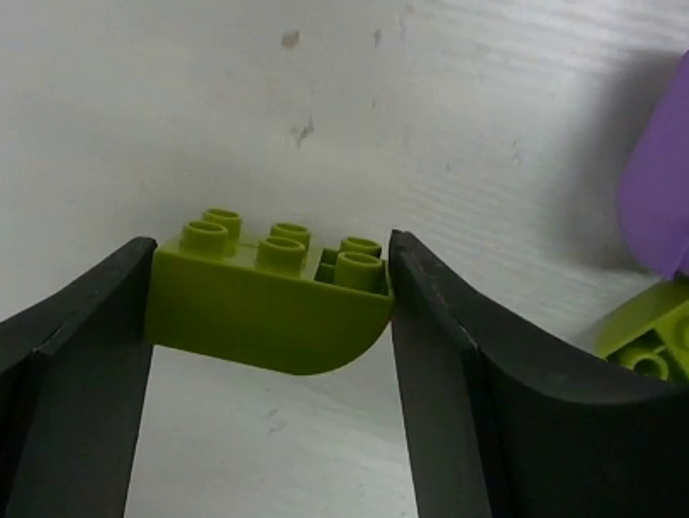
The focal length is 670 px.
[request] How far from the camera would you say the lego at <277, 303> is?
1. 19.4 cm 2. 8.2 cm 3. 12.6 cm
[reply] 3
